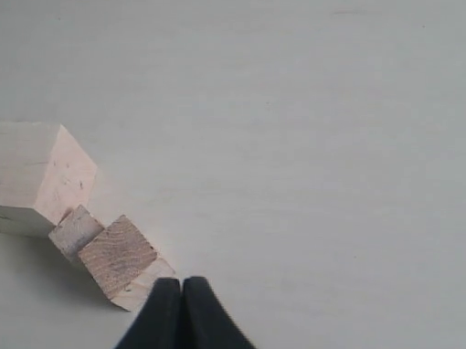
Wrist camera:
How far from the tips of my gripper is the large cube at 23,176?
It's 0.27 metres.
What is the lateral distance, with direction, from the gripper tips to the light-brown cube at 118,255?
Best guess: 0.04 metres to the left.
how much further forward from fingertips to the light-brown cube at 118,255
Around 0.20 metres to go.
